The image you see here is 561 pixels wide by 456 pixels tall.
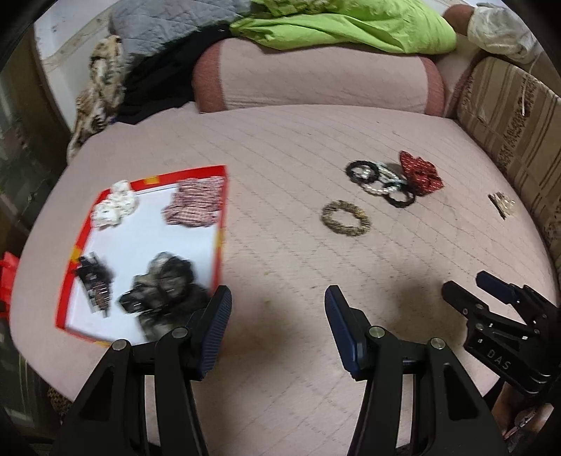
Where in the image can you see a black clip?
[93, 280]

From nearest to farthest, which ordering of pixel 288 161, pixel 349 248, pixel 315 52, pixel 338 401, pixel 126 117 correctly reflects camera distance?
pixel 338 401 → pixel 349 248 → pixel 288 161 → pixel 315 52 → pixel 126 117

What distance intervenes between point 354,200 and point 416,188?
11.5 centimetres

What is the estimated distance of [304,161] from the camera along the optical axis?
0.35 m

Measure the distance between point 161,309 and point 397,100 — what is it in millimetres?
735

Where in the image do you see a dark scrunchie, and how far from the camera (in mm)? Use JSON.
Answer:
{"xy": [165, 291], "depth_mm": 174}

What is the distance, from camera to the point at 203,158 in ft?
1.22

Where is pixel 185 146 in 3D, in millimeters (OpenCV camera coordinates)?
(-202, -190, 406)

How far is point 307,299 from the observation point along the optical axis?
0.713 ft

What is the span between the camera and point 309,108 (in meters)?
0.48

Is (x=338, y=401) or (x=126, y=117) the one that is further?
(x=126, y=117)

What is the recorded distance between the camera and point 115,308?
0.20 metres

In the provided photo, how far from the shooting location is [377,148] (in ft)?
1.20

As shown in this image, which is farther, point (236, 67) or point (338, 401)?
point (236, 67)

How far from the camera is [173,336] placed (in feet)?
0.23

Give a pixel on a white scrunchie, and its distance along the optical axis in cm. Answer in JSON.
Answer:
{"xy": [115, 207], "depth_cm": 27.2}

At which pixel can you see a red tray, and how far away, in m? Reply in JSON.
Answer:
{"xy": [196, 172], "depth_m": 0.309}

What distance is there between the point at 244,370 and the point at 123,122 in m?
0.80

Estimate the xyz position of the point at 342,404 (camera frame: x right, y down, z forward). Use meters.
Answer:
(0.061, 0.161, 0.151)

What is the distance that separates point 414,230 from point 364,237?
0.08 meters

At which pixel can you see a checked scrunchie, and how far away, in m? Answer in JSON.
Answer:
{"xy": [196, 205], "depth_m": 0.263}

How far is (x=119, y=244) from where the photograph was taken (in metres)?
0.26
